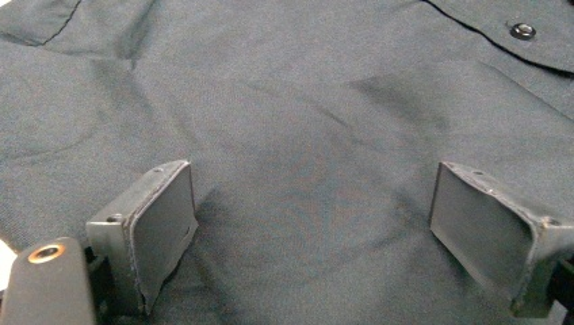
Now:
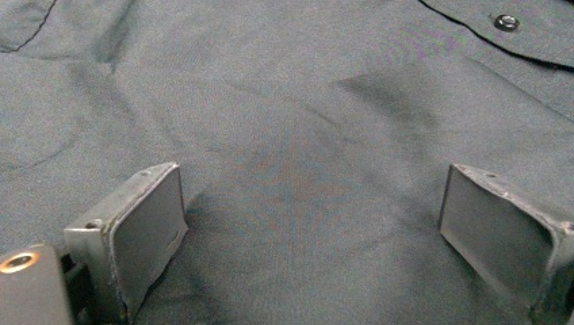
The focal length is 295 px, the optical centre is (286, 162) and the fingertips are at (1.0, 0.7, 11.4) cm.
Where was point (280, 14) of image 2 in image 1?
[297, 16]
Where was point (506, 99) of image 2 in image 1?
[521, 105]
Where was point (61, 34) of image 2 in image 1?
[85, 30]
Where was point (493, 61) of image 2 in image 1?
[508, 68]
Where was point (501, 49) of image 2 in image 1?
[517, 57]
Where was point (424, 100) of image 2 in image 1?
[437, 104]
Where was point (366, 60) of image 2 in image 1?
[380, 63]
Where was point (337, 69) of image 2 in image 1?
[351, 71]
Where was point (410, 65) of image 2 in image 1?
[424, 69]
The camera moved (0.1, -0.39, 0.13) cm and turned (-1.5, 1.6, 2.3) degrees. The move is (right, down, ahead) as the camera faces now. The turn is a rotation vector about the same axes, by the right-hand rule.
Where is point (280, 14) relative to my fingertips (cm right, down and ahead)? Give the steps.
In image 1: (297, 16)
Lens distortion: small
With the camera's turn undone = (297, 16) rotated by (1.5, -1.6, -2.3) degrees = (283, 6)
Disparity in y = 6 - 14 = -8 px, too small to triangulate
Depth ~ 14.8 cm
Right of the camera = (x - centre x) * depth / focal length = (280 - 286) * 14.8 / 295 = -0.3 cm
Down from the camera = (y - centre y) * depth / focal length = (14 - 162) * 14.8 / 295 = -7.4 cm
From the fingertips = (right, down, depth) - fingertips = (-0.3, -7.4, 14.8) - (1.0, 0.7, 11.4) = (-1.3, -8.1, 3.4) cm
Between the fingers? no
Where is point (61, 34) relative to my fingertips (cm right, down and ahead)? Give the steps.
In image 1: (85, 30)
Lens distortion: small
With the camera's turn undone = (85, 30) rotated by (1.5, -1.6, -2.3) degrees = (65, 26)
Disparity in y = 26 - 34 = -8 px, too small to triangulate
Depth ~ 14.0 cm
Right of the camera ~ -10.8 cm
Down from the camera ~ -6.2 cm
From the fingertips = (right, down, depth) - fingertips = (-10.8, -6.2, 14.0) - (1.0, 0.7, 11.4) = (-11.8, -6.9, 2.6) cm
Between the fingers? no
